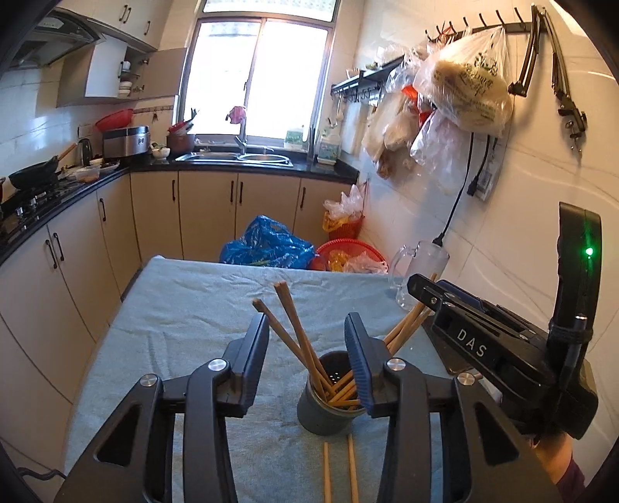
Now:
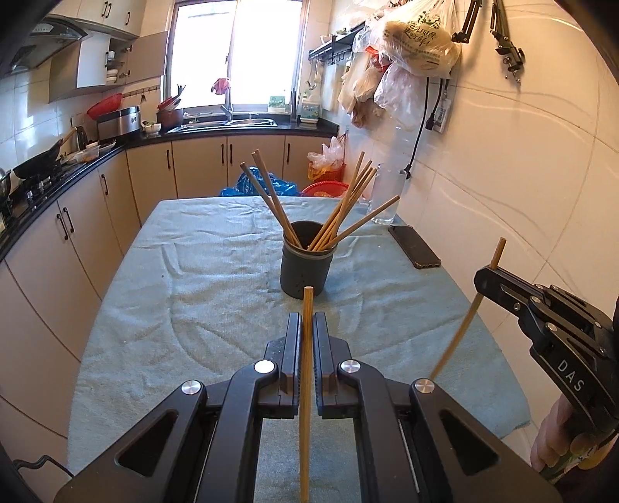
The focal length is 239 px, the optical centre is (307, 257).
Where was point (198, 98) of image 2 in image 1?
[211, 125]
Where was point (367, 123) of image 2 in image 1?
[393, 174]
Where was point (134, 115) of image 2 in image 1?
[142, 136]
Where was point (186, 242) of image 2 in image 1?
[178, 334]
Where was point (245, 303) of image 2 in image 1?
[253, 440]
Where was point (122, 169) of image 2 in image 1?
[124, 195]
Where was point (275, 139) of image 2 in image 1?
[289, 181]
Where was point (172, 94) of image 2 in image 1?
[185, 117]
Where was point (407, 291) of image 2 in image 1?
hidden
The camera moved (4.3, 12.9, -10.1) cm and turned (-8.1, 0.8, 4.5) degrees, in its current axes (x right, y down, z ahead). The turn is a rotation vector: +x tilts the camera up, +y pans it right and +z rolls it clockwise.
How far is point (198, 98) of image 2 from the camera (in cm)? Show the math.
Same point in image 1: (211, 125)
Lens distortion: too large to triangulate
Estimated depth ≈ 154.0 cm
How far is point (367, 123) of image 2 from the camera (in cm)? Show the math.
Same point in image 1: (393, 174)
Lens distortion: too large to triangulate
Estimated depth ≈ 103.0 cm
